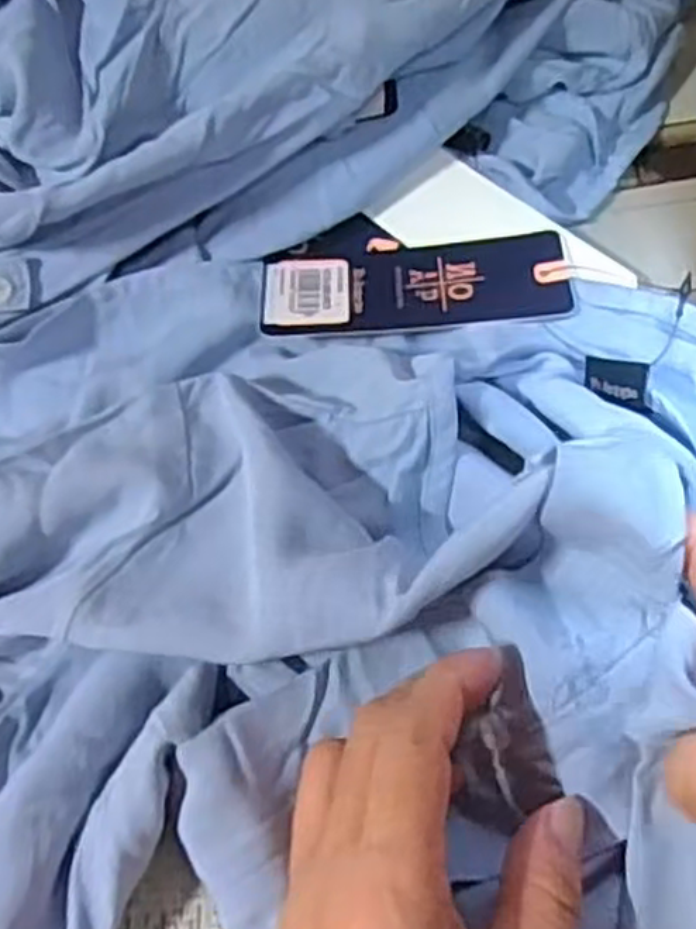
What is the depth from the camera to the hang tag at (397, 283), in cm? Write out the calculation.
Edges: (261, 303), (569, 273)
Actual size parallel to the image plane ≈ 12.3 cm
Size in the image = √((569 - 261)² + (303 - 273)²) = 309 px
Focal length ≈ 980 px
Distance = focal length × actual size / size in the image = 980 × 12.3 / 309 = 39.0 cm
